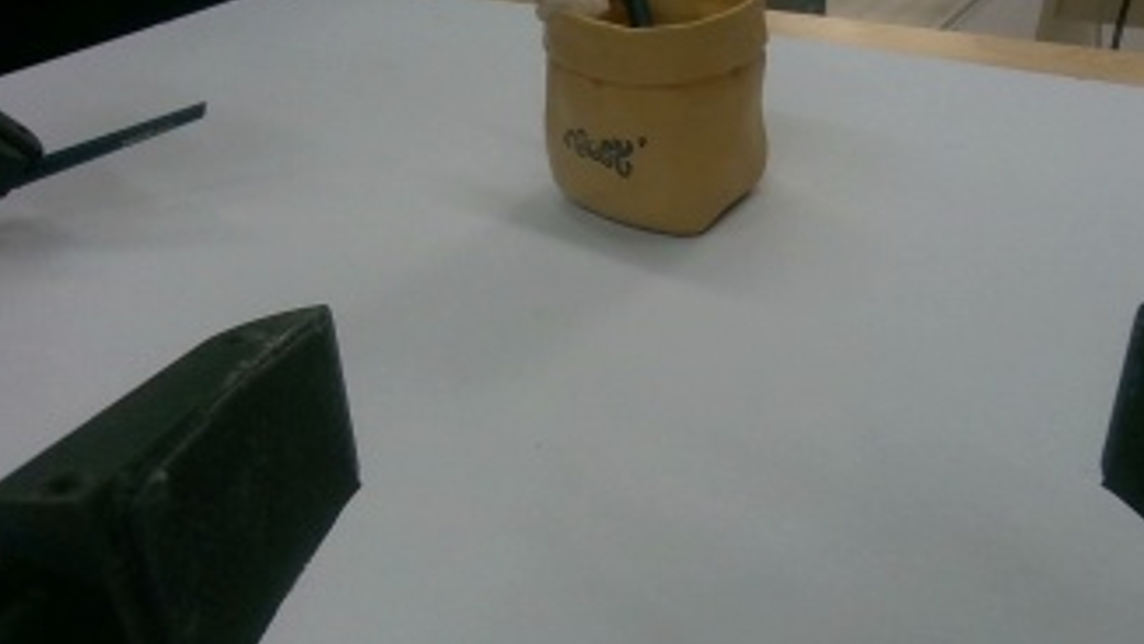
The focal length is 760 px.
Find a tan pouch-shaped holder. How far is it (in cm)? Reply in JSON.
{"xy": [655, 134], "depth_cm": 25.7}
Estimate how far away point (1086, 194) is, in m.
0.28
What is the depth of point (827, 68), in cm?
39.7
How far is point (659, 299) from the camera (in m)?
0.26
